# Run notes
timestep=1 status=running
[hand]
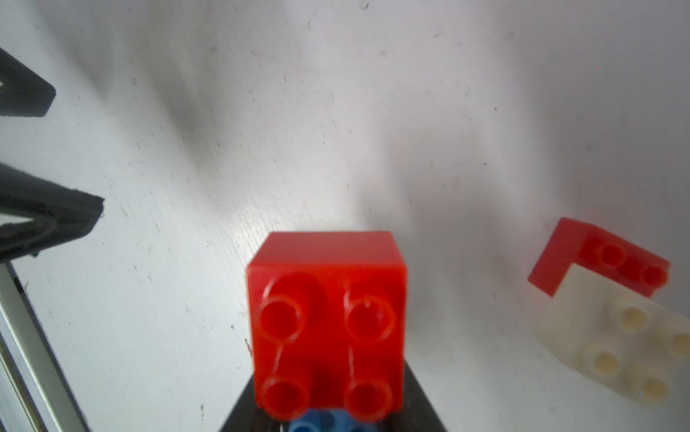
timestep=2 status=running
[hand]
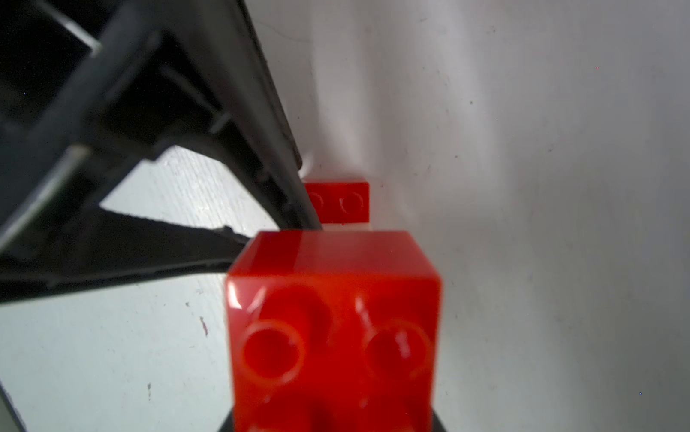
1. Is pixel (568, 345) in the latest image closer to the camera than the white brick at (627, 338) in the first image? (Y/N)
N
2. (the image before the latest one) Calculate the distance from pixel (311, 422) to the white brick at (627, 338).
0.109 m
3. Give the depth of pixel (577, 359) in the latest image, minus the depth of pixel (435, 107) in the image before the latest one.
0.029 m
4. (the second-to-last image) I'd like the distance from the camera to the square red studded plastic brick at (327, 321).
0.062 m
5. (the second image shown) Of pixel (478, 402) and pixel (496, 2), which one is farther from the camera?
pixel (478, 402)
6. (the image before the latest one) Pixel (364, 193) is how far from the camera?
0.139 m
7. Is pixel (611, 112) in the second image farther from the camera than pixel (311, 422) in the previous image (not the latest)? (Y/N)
Y
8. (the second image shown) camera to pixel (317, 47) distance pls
0.121 m
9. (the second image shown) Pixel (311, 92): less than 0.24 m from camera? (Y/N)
Y
